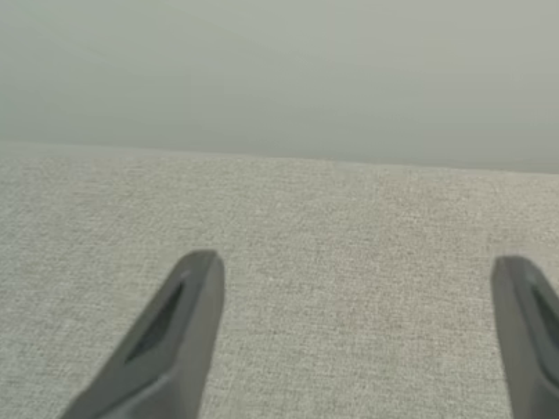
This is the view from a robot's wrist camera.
- nearest to cam (the surface at (152,111)|the surface at (357,202)): The surface at (357,202)
- the surface at (75,266) depth from viewpoint: 36.9cm
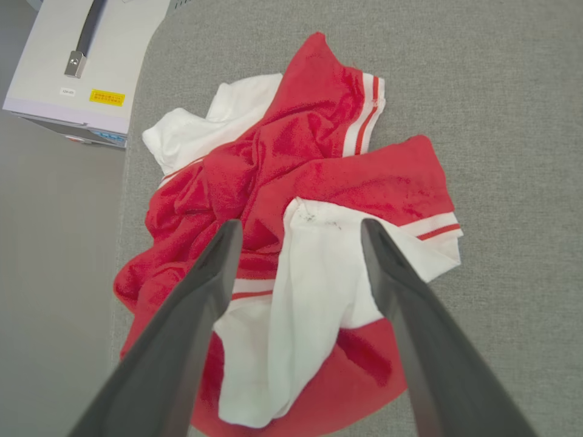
- nearest to cam (the garment located at (327,176)|the dark handle located at (90,28)): The garment
- the surface at (396,178) depth from viewpoint: 17.1cm
